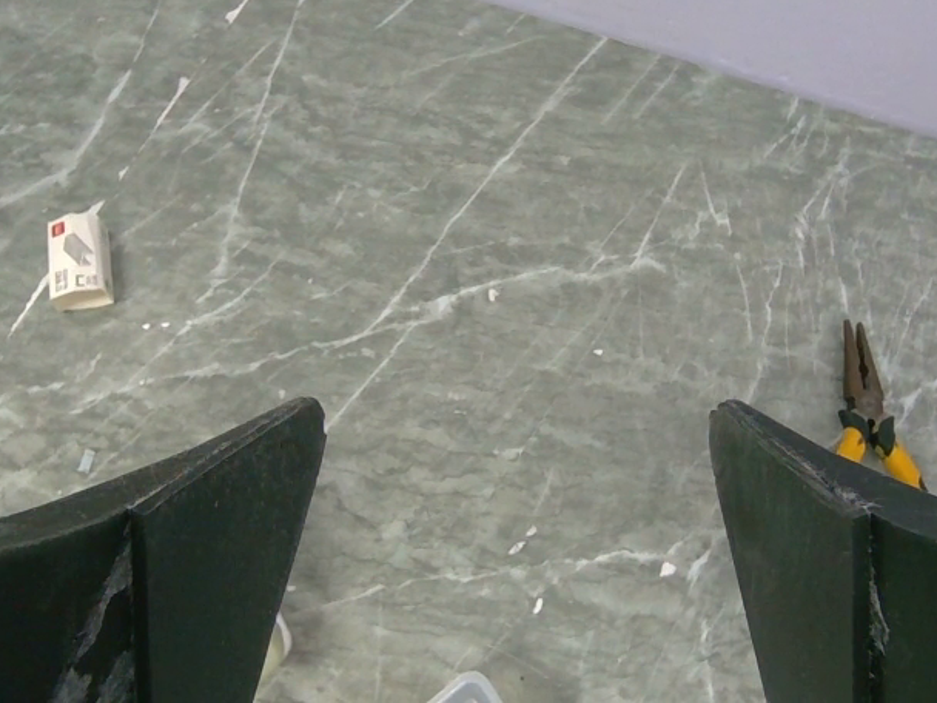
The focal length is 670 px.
Operator: Could you tell me how long the small white box at (79, 236) is in the real world?
A. 38 mm
B. 90 mm
C. 59 mm
D. 25 mm
Robot: C.
